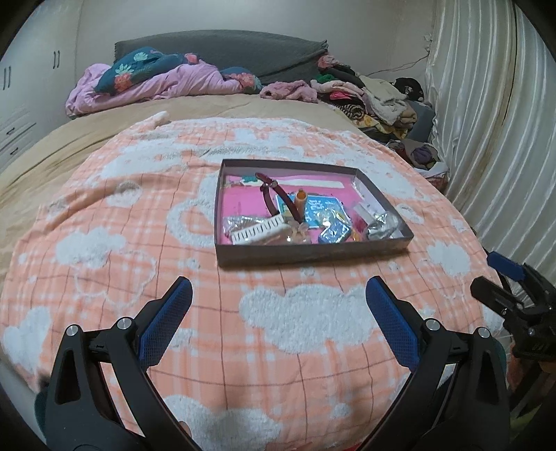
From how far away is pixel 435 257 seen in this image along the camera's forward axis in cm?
32.2

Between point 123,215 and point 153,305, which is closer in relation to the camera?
point 153,305

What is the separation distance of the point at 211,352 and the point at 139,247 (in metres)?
0.17

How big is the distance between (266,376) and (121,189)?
38.4cm

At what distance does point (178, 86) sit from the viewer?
1.11 metres

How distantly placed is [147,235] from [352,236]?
30.1 cm

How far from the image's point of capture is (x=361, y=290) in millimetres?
263

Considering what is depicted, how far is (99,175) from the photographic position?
1.185ft

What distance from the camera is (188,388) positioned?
5.72 inches

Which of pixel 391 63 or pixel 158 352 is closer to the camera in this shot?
pixel 158 352

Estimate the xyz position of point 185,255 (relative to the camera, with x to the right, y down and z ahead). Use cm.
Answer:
(-11.8, 4.4, 25.4)

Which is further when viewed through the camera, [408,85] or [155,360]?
[408,85]

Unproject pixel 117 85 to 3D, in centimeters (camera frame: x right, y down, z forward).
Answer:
(-102.7, -87.4, 86.5)

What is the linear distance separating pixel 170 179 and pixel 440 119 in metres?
2.11

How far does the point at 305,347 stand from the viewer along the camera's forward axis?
0.20 metres

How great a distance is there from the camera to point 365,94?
1.48m

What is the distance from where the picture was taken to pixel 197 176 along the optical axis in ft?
1.30

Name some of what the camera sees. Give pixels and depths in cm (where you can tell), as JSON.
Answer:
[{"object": "watch strap", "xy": [286, 198], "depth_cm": 29.3}, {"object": "blanket", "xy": [139, 226], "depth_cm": 27.8}, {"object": "satin curtain", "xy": [487, 115]}]
